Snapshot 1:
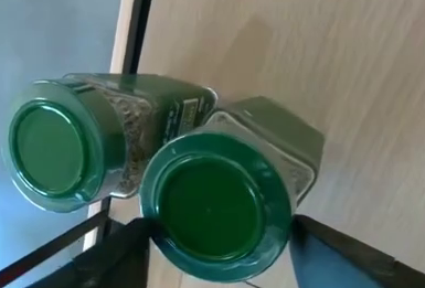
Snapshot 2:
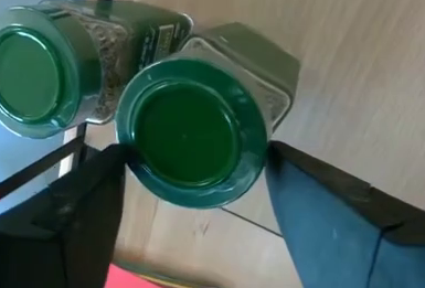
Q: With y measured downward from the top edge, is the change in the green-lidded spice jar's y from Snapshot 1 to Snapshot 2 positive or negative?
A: negative
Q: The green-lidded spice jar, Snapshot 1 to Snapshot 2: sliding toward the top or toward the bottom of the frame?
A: toward the top
